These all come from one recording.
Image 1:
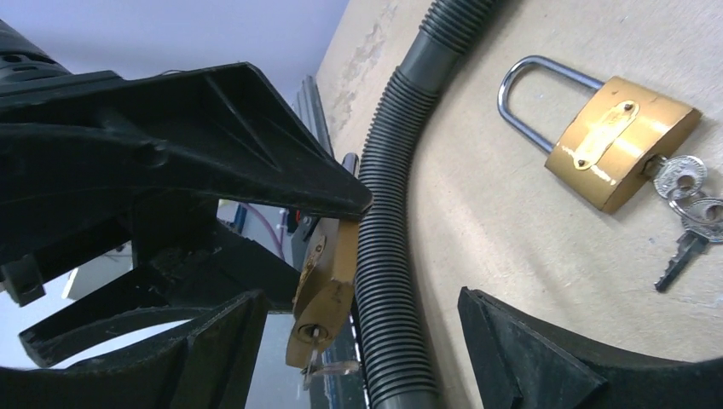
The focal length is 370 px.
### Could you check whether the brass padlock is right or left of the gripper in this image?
right

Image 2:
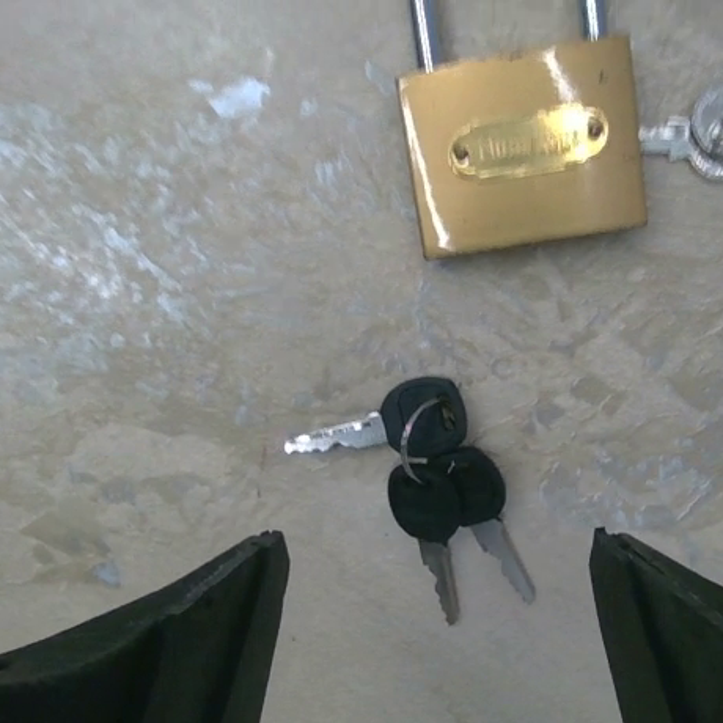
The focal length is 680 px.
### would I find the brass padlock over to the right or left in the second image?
right

